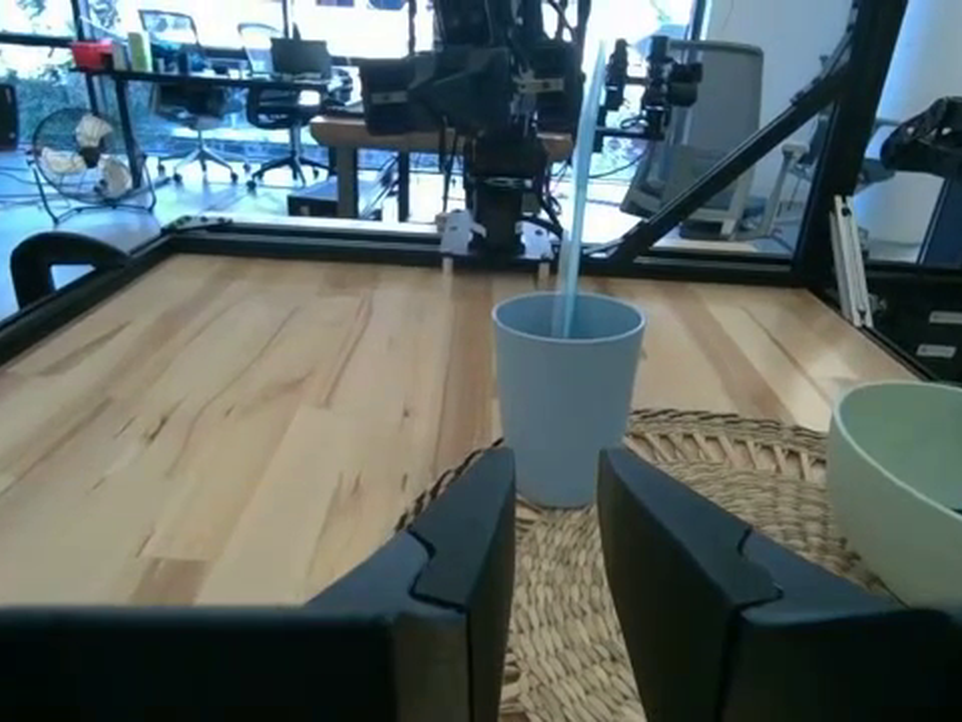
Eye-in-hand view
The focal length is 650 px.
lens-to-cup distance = 32.4 cm
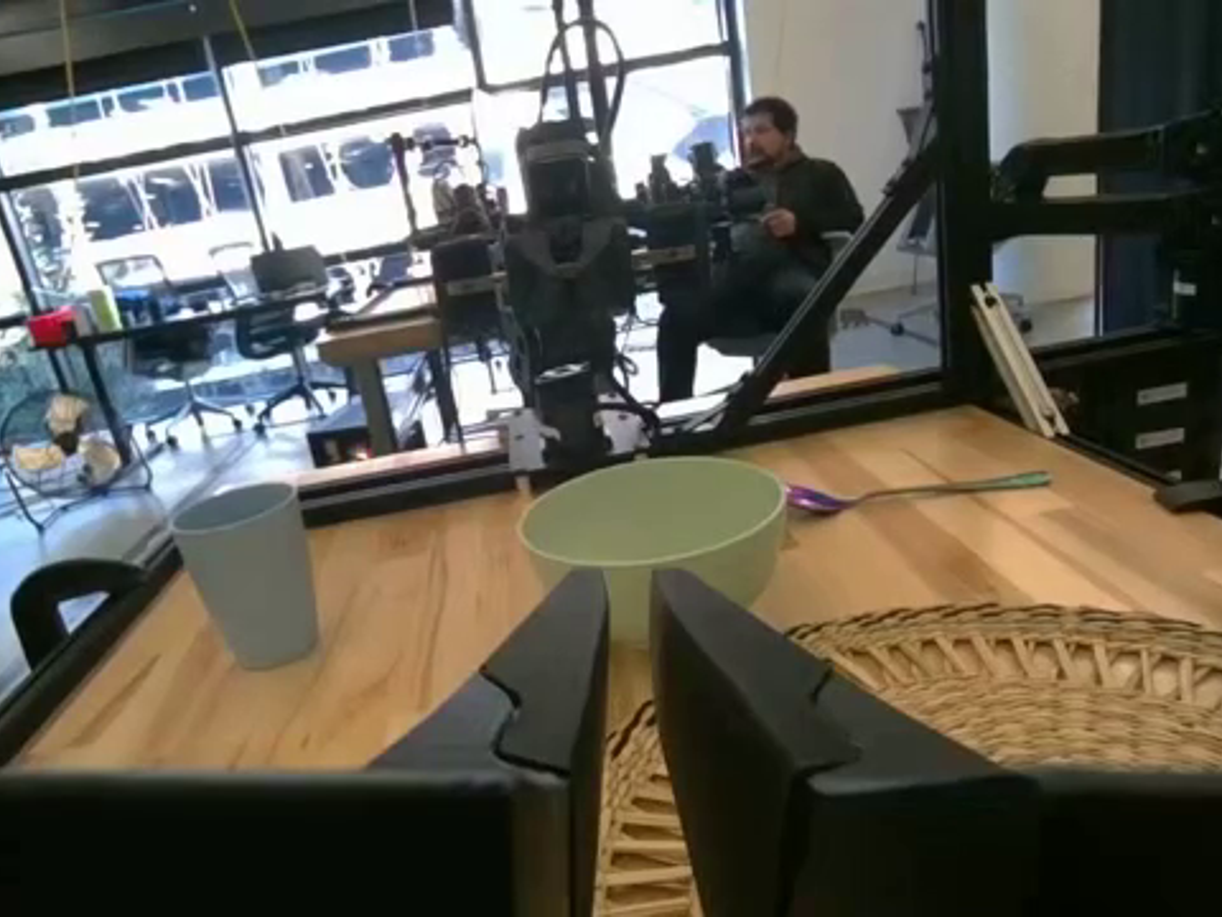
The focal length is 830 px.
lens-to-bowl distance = 53.3 cm
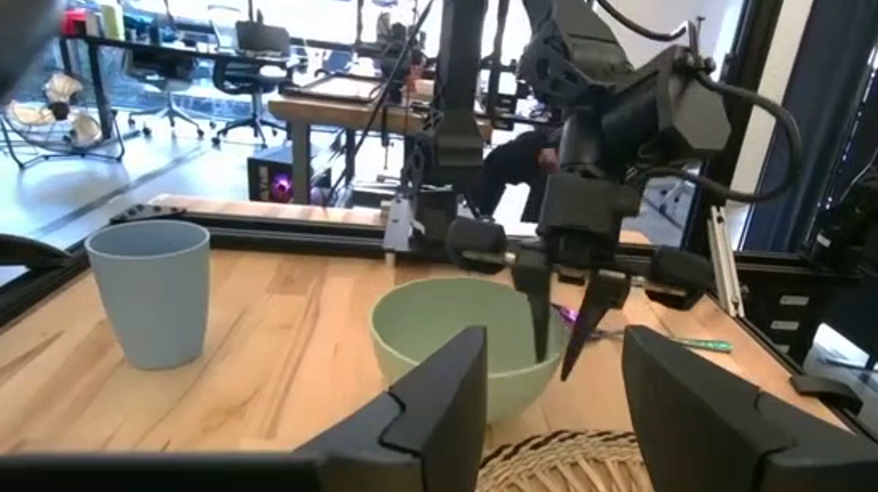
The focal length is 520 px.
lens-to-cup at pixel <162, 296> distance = 38.7 cm
